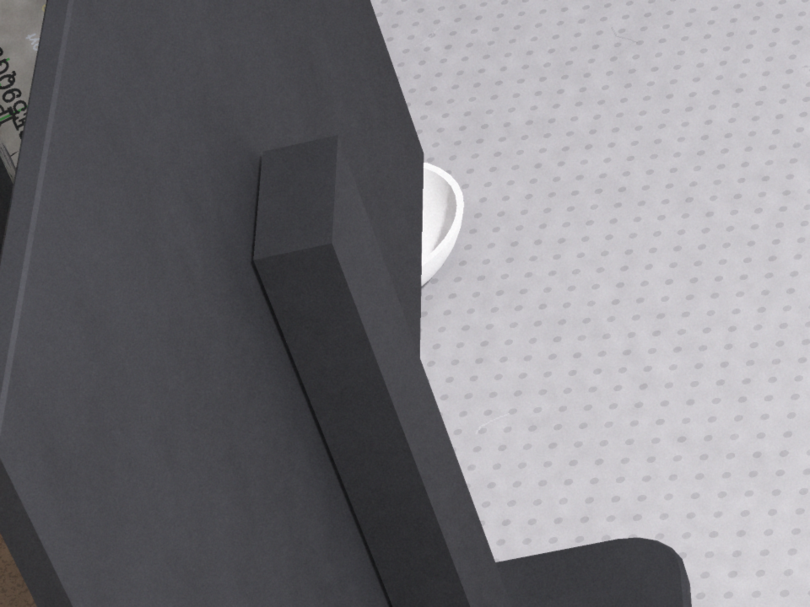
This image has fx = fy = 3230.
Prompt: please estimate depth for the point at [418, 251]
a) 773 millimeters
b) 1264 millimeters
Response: b

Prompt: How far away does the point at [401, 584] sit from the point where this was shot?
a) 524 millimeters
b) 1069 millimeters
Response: b

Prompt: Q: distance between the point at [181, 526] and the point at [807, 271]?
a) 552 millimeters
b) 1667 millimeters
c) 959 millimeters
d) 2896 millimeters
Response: a

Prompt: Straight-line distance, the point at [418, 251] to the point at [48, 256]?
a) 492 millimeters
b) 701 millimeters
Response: a

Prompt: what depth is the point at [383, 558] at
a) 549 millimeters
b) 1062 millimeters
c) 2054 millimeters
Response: b

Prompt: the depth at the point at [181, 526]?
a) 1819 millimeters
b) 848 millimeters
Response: b

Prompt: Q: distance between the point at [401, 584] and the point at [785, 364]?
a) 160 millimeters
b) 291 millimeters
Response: b

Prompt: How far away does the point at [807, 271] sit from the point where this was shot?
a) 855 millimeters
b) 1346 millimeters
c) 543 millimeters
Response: b

